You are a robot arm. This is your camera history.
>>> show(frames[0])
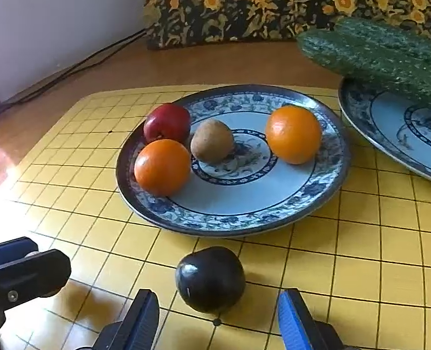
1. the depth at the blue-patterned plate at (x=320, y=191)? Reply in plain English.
About 156 mm from the camera.
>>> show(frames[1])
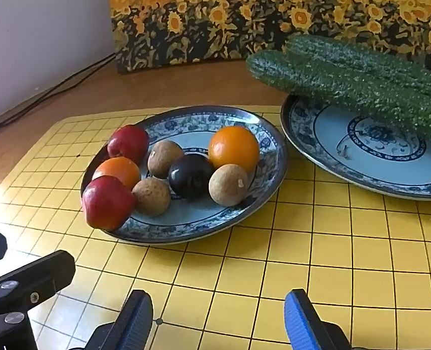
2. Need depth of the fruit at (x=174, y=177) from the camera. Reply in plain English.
189 mm from the camera.
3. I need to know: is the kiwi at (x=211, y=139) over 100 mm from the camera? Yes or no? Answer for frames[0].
Yes
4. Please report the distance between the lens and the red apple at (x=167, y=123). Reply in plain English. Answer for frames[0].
It's roughly 198 mm from the lens.
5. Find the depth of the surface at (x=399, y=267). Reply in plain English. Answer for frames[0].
Maybe 126 mm.
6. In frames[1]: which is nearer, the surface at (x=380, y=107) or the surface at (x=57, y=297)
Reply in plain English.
Pretty sure it's the surface at (x=57, y=297).
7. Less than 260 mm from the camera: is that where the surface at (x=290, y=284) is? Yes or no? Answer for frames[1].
Yes
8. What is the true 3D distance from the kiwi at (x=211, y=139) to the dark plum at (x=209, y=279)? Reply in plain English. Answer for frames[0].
About 91 mm apart.
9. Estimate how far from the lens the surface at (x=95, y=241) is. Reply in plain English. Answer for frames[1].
Around 191 mm.
